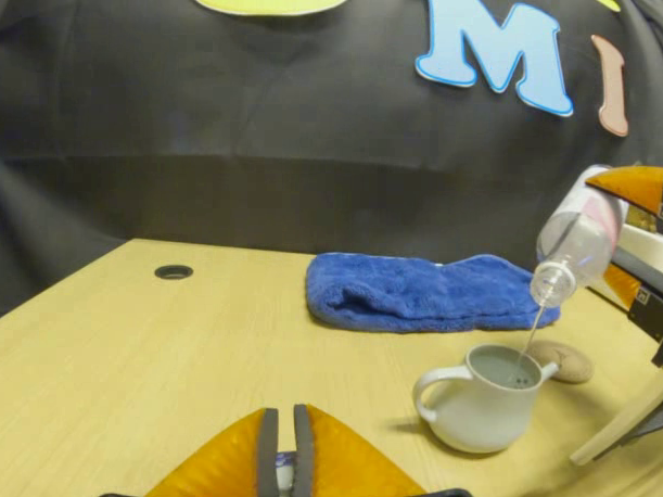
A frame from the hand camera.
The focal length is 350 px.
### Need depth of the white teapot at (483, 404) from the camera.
19.8 centimetres.

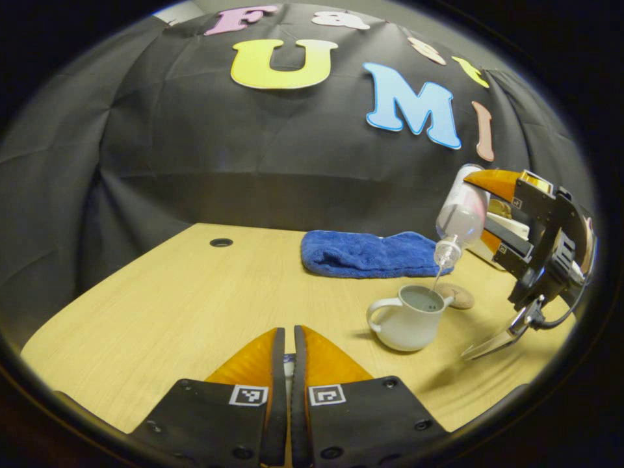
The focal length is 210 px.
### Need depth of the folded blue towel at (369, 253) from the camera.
42.9 centimetres.

